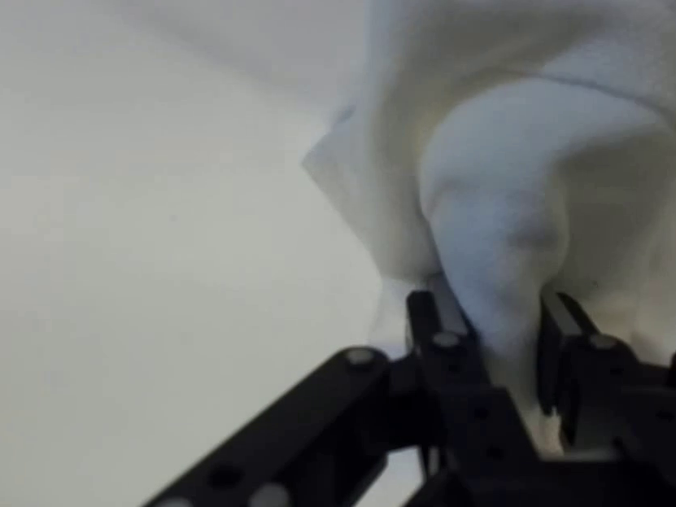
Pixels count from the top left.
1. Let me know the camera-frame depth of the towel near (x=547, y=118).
That's 13.9 centimeters.
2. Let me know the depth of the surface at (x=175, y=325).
That's 23.8 centimeters.
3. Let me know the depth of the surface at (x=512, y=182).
That's 13.9 centimeters.
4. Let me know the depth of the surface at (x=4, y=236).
That's 23.6 centimeters.
